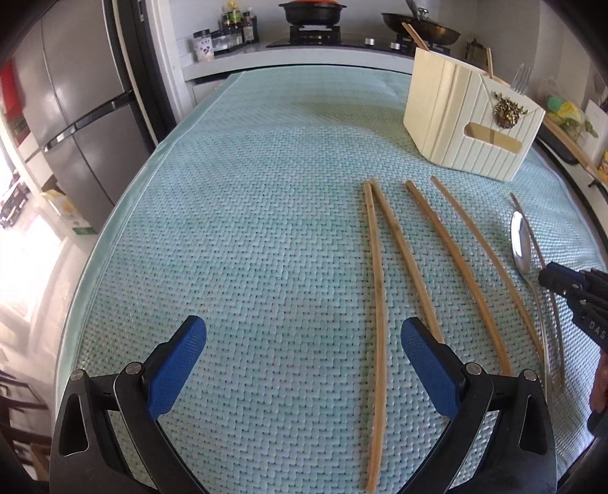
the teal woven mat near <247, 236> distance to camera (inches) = 7.0
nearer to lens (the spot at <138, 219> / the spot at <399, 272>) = spot at <399, 272>
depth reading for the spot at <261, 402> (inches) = 4.4
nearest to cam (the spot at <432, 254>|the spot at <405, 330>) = spot at <405, 330>
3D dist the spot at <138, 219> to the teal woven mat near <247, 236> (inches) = 5.0
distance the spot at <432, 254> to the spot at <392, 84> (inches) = 18.8
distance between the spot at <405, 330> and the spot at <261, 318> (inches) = 3.3
